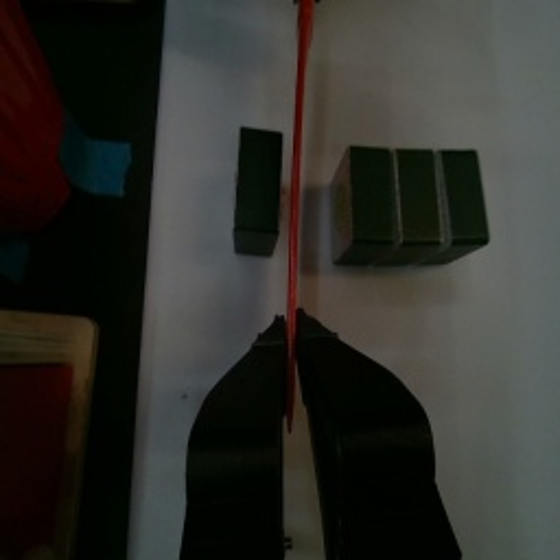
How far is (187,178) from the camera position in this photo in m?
0.196

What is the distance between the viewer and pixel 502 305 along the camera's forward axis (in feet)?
0.672

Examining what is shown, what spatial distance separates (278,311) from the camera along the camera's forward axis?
19.1 cm

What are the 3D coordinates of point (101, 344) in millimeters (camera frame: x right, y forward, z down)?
(-96, 179, 24)

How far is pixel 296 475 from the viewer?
17.7 cm

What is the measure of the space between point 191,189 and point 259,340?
0.109 metres

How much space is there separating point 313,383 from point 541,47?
0.262m

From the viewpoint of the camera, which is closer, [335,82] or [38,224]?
[38,224]

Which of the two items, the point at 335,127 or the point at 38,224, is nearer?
the point at 38,224

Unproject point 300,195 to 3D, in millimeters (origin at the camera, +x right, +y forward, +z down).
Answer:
(12, 201, -40)

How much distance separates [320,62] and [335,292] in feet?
0.364

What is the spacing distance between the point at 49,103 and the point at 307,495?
19.2 centimetres

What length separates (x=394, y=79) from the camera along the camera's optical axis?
8.56 inches

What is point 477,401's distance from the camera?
196 mm

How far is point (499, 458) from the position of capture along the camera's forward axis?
192 millimetres

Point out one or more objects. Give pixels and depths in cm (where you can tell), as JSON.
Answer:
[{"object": "flat white cutting board", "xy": [469, 416], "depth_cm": 19.4}, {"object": "thin red toy knife", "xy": [296, 154]}]

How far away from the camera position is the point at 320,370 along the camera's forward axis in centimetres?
9.3

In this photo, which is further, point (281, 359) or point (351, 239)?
point (351, 239)
